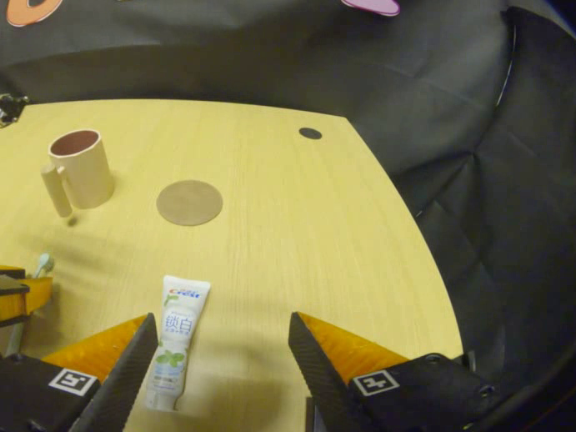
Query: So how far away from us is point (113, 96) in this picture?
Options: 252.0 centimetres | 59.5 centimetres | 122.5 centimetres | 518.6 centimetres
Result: 59.5 centimetres
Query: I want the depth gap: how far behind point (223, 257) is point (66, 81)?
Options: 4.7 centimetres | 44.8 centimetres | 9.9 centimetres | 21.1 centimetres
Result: 21.1 centimetres
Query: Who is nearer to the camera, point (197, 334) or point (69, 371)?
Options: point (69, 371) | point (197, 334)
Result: point (69, 371)
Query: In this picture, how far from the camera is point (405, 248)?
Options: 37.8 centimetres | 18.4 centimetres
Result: 37.8 centimetres
